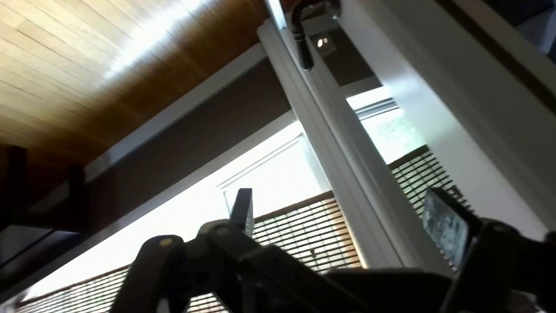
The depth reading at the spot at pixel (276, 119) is 1.38 m.
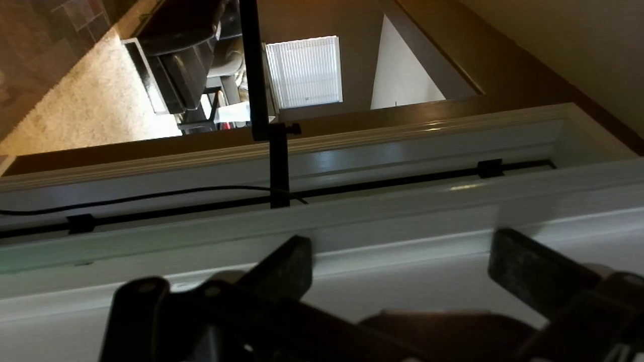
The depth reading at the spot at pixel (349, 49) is 3.81 m.
